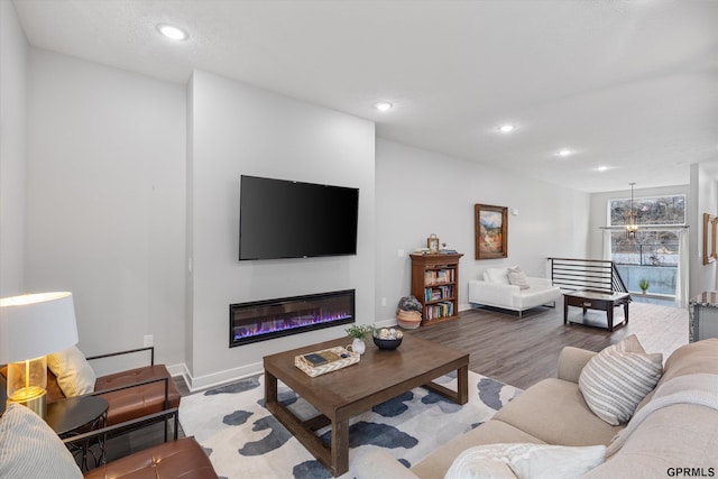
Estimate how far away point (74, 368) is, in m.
1.953
